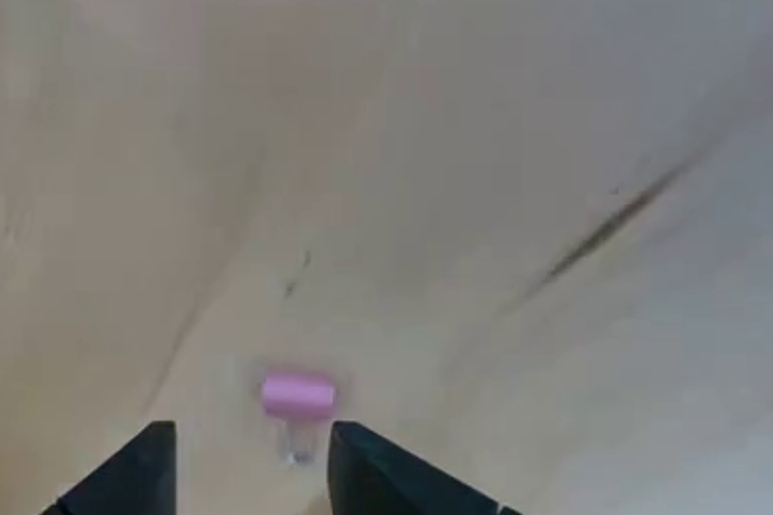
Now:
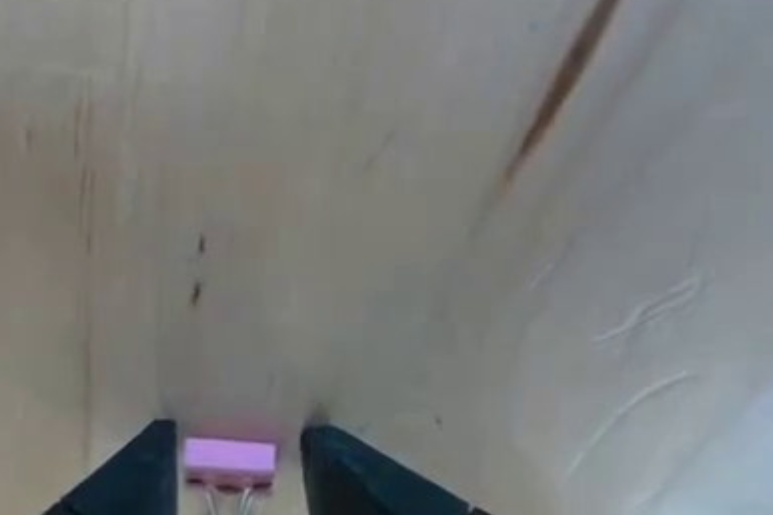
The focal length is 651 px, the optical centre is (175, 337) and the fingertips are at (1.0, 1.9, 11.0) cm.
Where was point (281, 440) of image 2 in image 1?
[340, 385]
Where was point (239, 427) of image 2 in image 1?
[311, 367]
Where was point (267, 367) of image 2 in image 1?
[337, 339]
